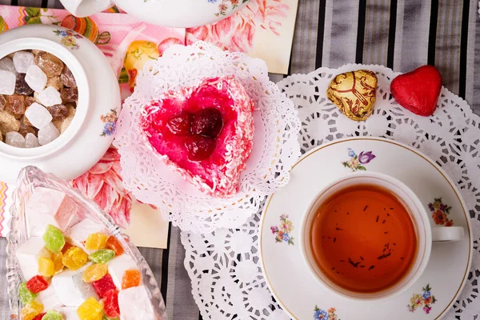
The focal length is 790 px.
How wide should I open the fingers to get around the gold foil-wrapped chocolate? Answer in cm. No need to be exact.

3 cm.

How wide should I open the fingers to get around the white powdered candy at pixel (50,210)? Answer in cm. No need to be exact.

3 cm.

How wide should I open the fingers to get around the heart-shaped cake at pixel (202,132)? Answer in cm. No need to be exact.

8 cm.

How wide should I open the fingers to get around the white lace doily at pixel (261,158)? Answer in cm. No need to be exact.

13 cm.

